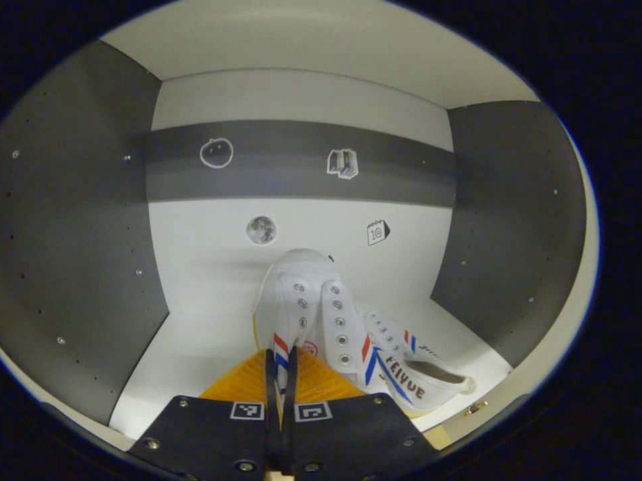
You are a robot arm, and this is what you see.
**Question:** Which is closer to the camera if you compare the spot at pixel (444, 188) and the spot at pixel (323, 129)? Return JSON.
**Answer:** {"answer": "spot at pixel (323, 129)"}

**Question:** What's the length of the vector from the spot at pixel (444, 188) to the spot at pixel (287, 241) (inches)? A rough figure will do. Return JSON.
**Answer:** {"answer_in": 11}

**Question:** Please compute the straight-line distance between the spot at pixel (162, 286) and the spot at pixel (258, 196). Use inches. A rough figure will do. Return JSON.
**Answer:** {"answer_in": 9}

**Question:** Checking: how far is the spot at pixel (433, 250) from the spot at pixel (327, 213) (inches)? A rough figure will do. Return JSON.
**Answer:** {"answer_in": 9}

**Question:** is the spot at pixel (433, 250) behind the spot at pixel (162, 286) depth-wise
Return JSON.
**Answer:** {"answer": true}

